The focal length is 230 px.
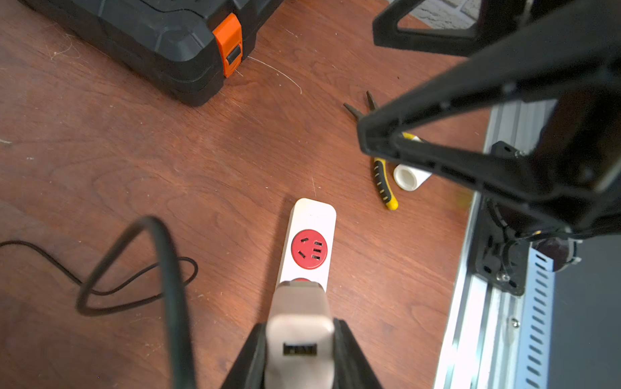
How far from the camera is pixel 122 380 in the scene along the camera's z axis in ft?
0.568

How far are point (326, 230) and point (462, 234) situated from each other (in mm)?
209

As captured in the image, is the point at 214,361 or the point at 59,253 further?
the point at 214,361

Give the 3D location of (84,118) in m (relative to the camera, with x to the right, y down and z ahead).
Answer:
(-0.198, -0.062, 0.191)

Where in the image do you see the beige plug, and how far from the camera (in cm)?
(299, 345), 8.2 cm

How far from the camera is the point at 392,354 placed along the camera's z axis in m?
0.257

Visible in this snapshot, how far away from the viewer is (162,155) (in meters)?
0.221

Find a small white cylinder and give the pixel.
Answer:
(410, 178)

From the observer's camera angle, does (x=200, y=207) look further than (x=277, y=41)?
No

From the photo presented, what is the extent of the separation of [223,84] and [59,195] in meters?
0.190

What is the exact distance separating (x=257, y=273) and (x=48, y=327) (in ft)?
0.541

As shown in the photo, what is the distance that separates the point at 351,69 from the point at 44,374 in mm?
460

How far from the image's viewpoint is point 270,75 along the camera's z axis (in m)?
0.326

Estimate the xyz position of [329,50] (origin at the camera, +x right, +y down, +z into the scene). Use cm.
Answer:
(3.0, -21.7, 37.3)

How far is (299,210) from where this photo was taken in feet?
0.822

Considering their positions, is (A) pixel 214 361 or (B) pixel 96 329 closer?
(B) pixel 96 329

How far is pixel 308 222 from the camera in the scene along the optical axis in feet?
0.803

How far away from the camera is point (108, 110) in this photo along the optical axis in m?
0.201

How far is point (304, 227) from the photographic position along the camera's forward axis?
243mm
